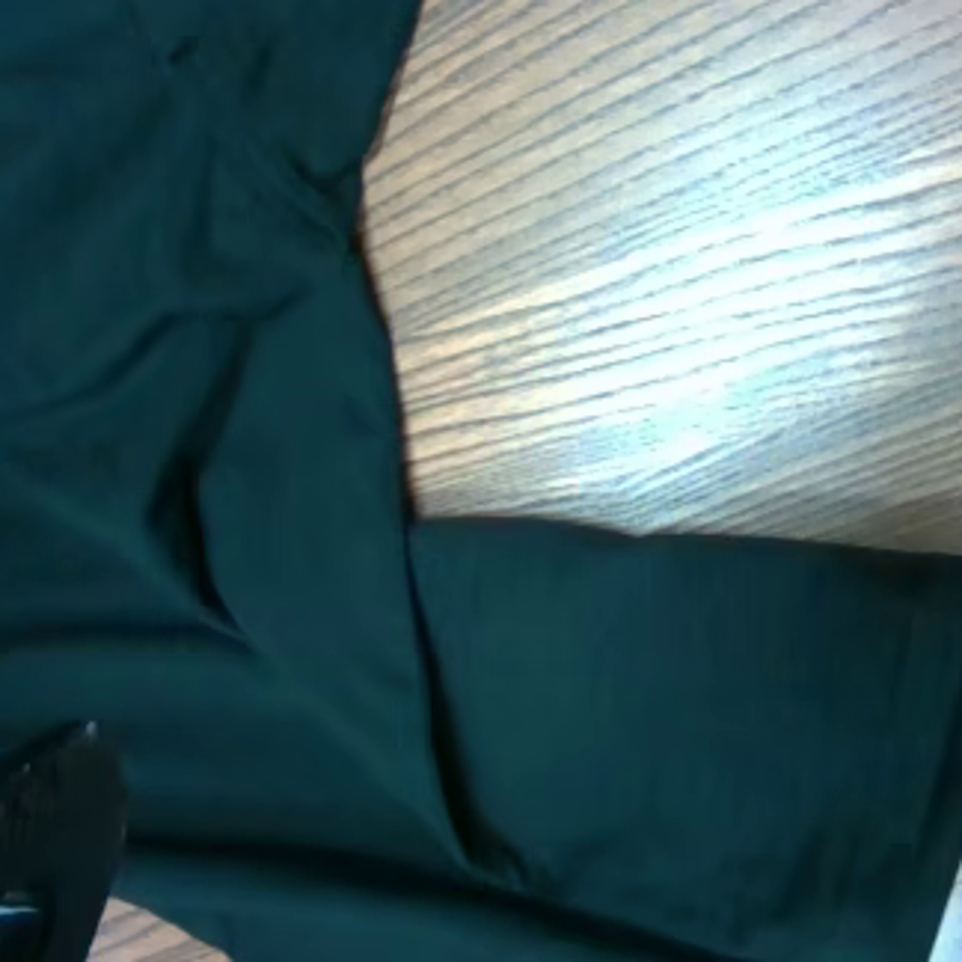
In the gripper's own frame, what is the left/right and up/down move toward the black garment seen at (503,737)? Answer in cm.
left: 2.6 centimeters / down: 18.0 centimeters
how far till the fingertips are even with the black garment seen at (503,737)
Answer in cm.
approximately 20.1 centimeters
